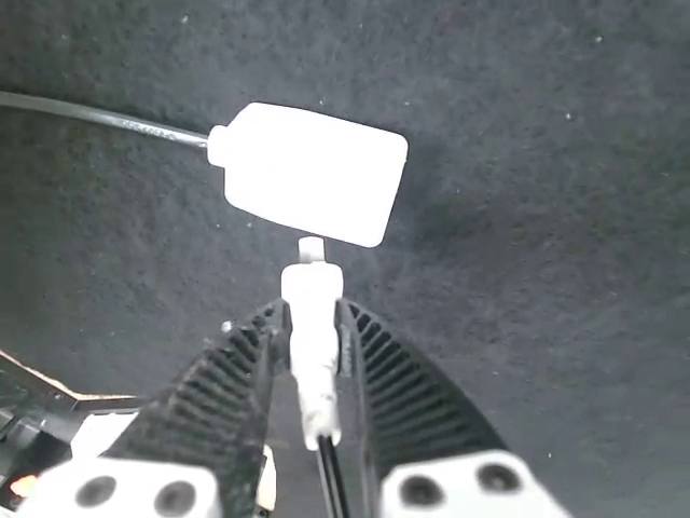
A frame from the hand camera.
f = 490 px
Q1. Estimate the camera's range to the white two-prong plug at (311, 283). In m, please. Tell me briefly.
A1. Estimated at 0.132 m.

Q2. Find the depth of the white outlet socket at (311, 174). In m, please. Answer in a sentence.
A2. The camera is 0.136 m from the white outlet socket at (311, 174).

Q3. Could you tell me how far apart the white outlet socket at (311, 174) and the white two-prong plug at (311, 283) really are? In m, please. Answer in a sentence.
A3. The distance is about 0.030 m.

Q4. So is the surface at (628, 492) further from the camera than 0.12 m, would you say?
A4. yes

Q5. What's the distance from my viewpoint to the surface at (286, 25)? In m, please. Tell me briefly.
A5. Roughly 0.129 m from the viewpoint.

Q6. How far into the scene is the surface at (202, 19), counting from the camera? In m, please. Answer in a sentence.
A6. Its depth is about 0.131 m.

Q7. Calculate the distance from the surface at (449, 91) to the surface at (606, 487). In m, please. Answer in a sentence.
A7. My estimate is 0.204 m.

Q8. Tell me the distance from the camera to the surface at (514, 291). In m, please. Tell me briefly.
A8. Approximately 0.170 m.

